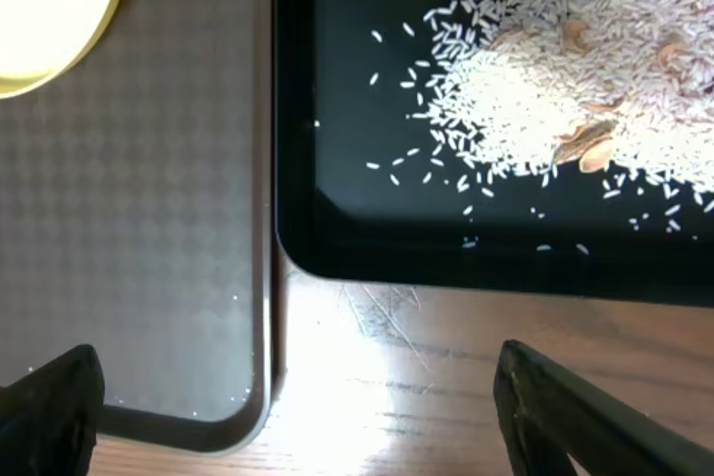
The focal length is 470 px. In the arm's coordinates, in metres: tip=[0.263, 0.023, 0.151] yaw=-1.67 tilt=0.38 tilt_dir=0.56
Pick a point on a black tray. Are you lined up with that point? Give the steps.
Black tray: at (370, 230)
Going straight down, the gripper lands at: (364, 240)
Gap right in the picture: about 0.003 m
Gap up in the picture: about 0.005 m
Picture right, in the arm's axes = (cos(yaw), sin(yaw)) = (cos(-1.67), sin(-1.67)) = (-0.099, -0.995)
Picture up, in the arm's axes = (-sin(yaw), cos(yaw)) = (0.995, -0.099)
Move = gap right * picture right + gap up * picture up = 0.003 * (-0.099, -0.995) + 0.005 * (0.995, -0.099) = (0.005, -0.003) m
Goal = tip + move = (0.263, 0.023) + (0.005, -0.003) = (0.268, 0.020) m
Length of the move = sqrt(0.005^2 + (-0.003)^2) = 0.006 m
Lined up (within 0.02 m)? 0.006 < 0.02, so yes
